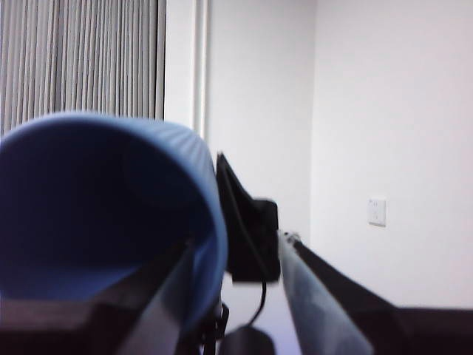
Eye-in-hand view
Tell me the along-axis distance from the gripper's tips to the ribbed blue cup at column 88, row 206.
0.020 meters
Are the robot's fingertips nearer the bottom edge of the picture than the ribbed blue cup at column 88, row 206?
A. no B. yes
B
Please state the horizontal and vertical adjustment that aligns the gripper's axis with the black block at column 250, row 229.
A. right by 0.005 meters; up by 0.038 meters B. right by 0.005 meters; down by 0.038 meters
B
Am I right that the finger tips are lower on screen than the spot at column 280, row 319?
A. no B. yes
A
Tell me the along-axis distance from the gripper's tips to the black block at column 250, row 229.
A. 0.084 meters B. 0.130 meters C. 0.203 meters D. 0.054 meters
A
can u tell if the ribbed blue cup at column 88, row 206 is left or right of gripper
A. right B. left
B
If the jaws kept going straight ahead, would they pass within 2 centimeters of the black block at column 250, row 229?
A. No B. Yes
A
